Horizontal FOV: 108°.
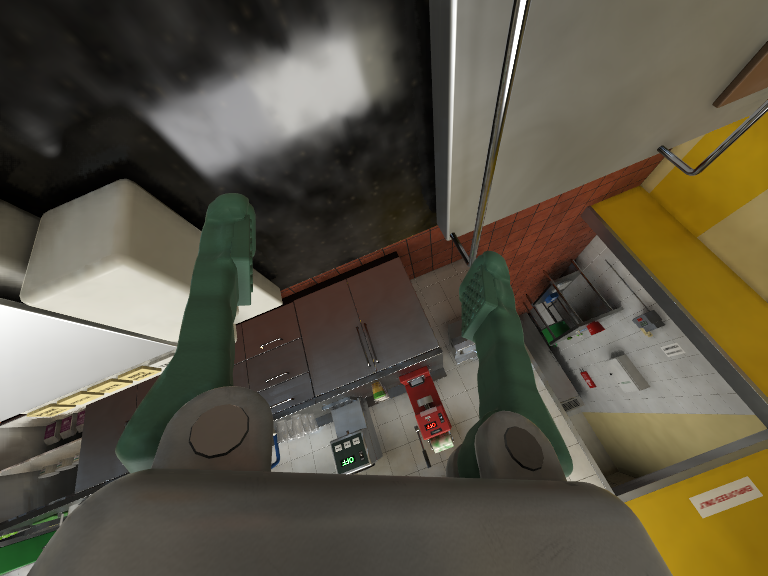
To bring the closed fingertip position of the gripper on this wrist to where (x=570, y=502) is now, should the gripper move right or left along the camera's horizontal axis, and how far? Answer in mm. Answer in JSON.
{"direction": "right", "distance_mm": 38}

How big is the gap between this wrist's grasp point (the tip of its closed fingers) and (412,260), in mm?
2390

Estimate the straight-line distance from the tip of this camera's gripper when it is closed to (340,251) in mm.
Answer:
397

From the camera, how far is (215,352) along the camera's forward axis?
0.211 ft

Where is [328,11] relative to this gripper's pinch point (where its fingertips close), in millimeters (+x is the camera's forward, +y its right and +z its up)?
(100, -40, 213)

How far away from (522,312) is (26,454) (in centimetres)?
717.7

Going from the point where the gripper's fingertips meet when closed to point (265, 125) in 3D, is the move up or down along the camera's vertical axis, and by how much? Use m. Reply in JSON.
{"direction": "up", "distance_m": 0.152}

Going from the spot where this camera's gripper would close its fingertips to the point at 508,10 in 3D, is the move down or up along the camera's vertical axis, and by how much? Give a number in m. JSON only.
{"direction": "up", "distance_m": 0.205}

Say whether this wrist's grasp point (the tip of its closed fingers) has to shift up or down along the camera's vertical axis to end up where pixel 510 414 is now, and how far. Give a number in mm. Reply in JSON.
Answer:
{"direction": "down", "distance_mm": 50}

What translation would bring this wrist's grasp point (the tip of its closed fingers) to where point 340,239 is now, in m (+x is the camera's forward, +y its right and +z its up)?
(0.357, -0.070, 0.067)

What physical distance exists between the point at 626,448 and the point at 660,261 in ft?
13.648

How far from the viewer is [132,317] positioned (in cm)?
29.6

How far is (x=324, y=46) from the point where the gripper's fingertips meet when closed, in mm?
238

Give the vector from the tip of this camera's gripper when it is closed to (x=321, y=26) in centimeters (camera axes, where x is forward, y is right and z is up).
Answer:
(10.6, -4.7, 20.7)

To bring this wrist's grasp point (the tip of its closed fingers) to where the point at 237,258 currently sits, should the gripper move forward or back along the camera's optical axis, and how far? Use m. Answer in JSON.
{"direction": "back", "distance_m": 0.046}

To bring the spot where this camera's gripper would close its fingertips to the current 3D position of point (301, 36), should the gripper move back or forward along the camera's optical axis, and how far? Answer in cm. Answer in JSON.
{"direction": "forward", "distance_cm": 10.7}

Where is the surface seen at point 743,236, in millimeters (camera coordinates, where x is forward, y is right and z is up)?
(2148, 2764, 396)

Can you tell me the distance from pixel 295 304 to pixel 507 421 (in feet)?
7.290

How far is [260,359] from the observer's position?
204.7 cm

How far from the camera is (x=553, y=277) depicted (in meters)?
4.549
